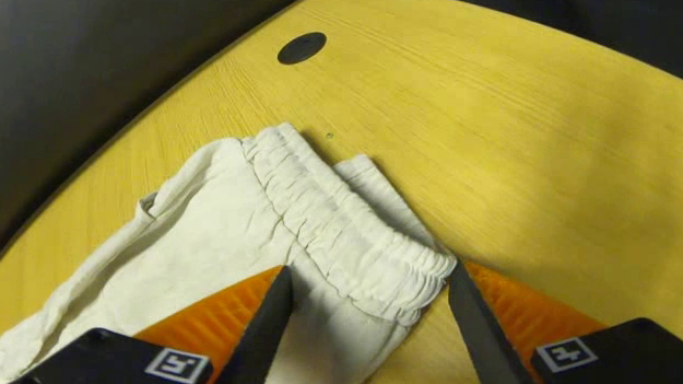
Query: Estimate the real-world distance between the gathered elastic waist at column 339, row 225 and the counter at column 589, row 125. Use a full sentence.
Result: The segment joining the gathered elastic waist at column 339, row 225 and the counter at column 589, row 125 has a length of 157 mm.
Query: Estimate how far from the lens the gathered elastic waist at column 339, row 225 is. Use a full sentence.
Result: The depth of the gathered elastic waist at column 339, row 225 is 169 mm.
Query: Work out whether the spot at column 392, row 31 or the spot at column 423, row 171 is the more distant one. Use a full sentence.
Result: Out of the spot at column 392, row 31 and the spot at column 423, row 171, the one further from the camera is the spot at column 392, row 31.
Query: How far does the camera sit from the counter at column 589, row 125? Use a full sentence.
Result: The counter at column 589, row 125 appears at a camera distance of 165 mm.
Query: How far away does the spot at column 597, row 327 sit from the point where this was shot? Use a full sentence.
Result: The spot at column 597, row 327 sits 81 mm from the camera.
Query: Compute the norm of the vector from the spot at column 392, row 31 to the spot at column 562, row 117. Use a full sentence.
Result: A straight line from the spot at column 392, row 31 to the spot at column 562, row 117 would be 192 mm long.
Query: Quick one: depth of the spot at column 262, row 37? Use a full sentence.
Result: From the look of it, the spot at column 262, row 37 is 388 mm from the camera.
